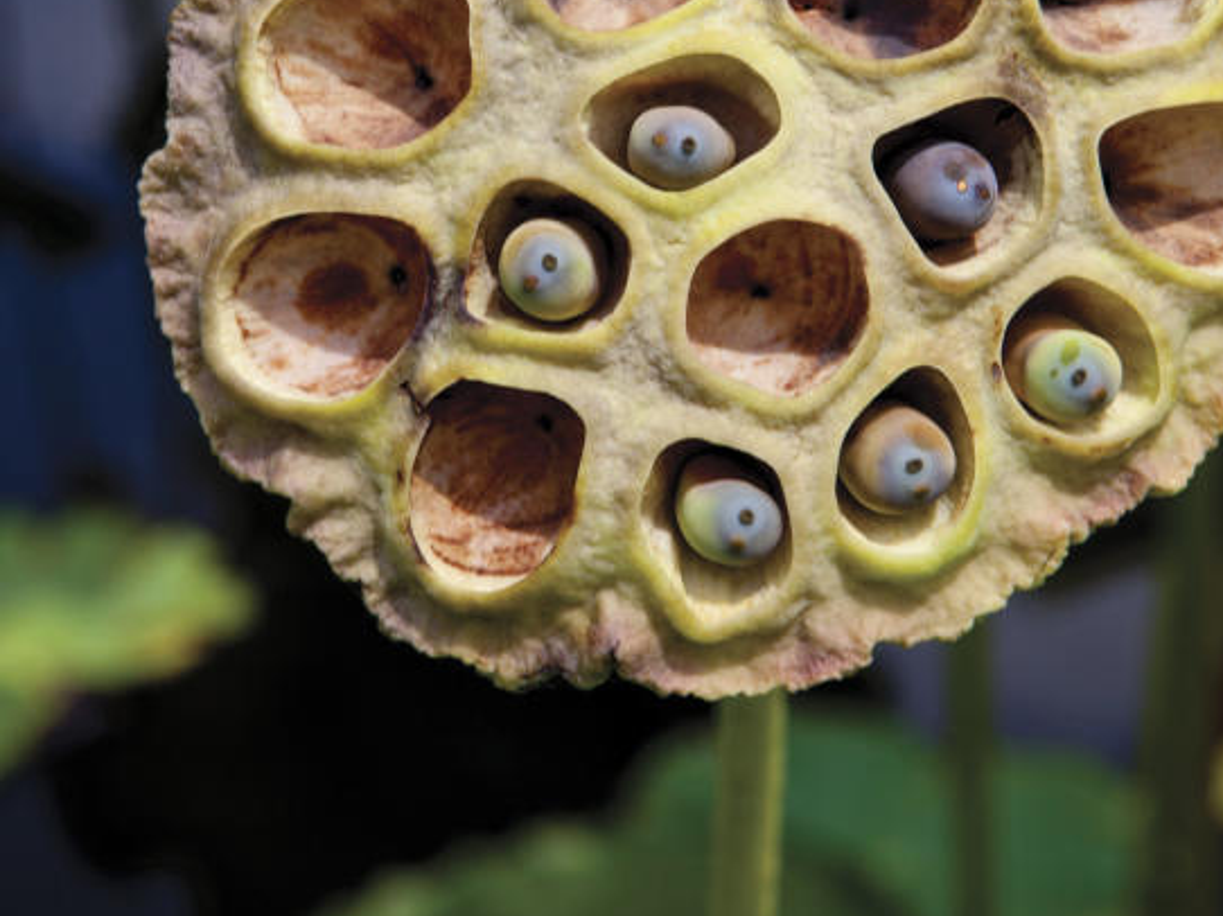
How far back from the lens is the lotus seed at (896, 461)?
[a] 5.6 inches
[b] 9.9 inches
[b]
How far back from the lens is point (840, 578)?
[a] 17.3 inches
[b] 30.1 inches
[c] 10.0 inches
[c]
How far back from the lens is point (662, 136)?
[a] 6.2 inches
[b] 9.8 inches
[b]
